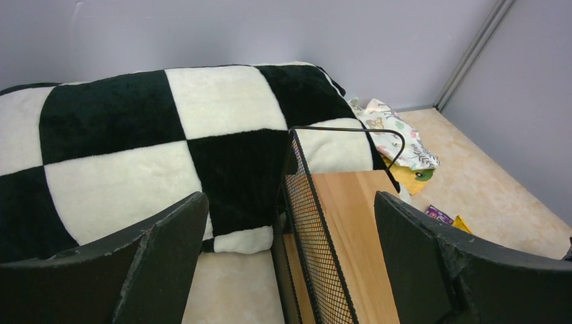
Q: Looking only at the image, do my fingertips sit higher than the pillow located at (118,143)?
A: No.
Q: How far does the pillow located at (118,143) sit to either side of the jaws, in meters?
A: 0.206m left or so.
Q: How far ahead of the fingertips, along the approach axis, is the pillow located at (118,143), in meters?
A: The pillow located at (118,143): 0.158m.
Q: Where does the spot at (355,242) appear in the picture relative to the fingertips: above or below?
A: The spot at (355,242) appears below the fingertips in the picture.
